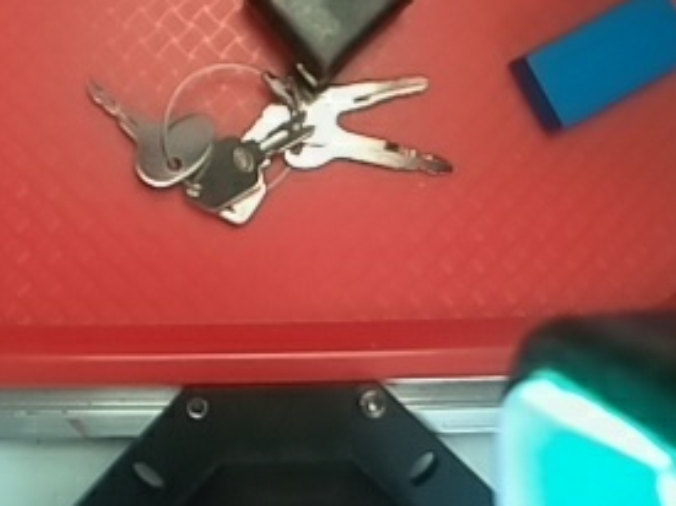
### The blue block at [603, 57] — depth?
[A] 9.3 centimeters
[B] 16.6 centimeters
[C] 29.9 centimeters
[C]

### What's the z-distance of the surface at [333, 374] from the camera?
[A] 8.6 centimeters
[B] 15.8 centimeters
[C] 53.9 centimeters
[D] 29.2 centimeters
[D]

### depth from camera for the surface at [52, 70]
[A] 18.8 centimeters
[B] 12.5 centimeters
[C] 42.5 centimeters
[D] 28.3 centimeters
[D]

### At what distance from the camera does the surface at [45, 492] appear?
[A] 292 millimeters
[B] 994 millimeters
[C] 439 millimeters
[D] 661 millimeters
[A]

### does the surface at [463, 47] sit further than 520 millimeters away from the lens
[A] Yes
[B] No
[B]

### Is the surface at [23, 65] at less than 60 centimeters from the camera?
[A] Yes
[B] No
[A]

